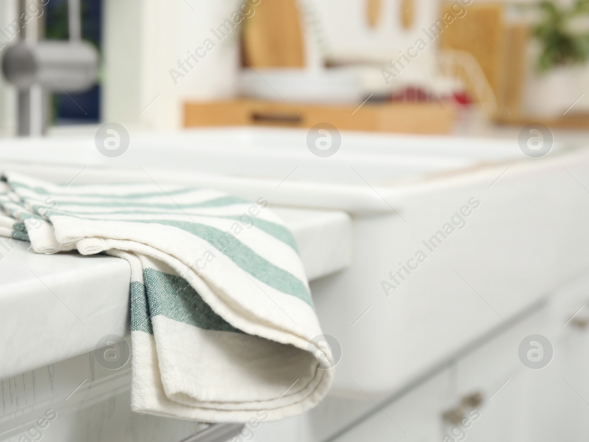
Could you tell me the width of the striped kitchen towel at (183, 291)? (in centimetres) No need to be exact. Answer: Roughly 16 cm.
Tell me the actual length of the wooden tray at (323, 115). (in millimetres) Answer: It measures roughly 368 mm.
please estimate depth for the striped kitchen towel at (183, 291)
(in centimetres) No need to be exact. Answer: About 86 cm.
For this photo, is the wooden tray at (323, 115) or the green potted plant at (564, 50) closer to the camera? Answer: The wooden tray is nearer.
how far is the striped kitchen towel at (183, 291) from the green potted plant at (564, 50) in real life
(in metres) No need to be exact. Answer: About 1.99 m, straight-line.
